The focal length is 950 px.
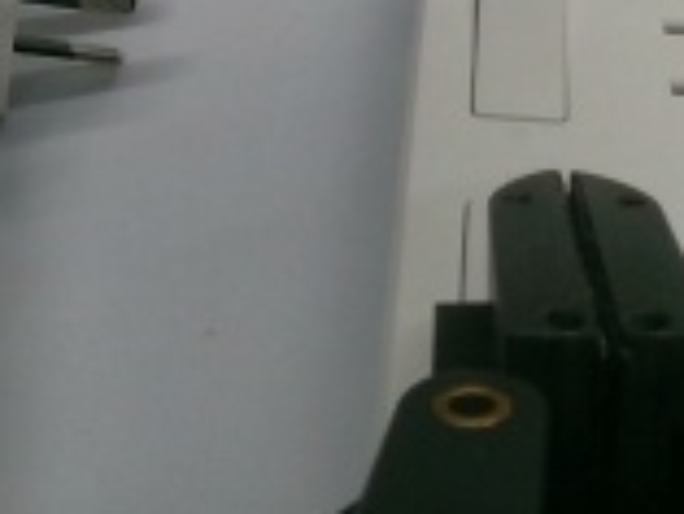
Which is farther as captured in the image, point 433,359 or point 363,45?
point 363,45

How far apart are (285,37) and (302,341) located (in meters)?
0.063

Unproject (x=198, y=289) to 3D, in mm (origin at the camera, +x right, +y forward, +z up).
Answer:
(-21, 148, -5)

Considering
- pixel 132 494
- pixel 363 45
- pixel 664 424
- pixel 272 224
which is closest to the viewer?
pixel 664 424

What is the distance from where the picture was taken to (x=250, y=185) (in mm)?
159

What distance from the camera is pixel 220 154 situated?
0.532ft

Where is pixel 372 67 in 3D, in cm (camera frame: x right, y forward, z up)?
(0.6, 17.2, 3.5)

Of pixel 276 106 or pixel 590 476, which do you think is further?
pixel 276 106

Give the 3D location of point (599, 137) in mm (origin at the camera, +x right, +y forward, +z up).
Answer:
(37, 130, 17)

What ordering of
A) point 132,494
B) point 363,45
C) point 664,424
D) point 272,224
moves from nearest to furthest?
1. point 664,424
2. point 132,494
3. point 272,224
4. point 363,45

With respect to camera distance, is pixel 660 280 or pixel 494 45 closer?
pixel 660 280

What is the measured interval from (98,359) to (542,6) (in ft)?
0.279

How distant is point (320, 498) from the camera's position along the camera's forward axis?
0.130 metres

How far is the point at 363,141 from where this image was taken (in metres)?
0.163

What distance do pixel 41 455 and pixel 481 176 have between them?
0.070 meters

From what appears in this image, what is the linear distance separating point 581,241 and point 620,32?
63 mm

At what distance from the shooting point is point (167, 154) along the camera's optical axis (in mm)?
163

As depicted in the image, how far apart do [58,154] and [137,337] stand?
0.126ft

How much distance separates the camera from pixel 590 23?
142 millimetres

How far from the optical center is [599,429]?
0.077 m

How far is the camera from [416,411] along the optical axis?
71mm

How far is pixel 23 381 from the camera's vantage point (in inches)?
5.57

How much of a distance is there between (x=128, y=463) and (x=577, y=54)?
0.087 m
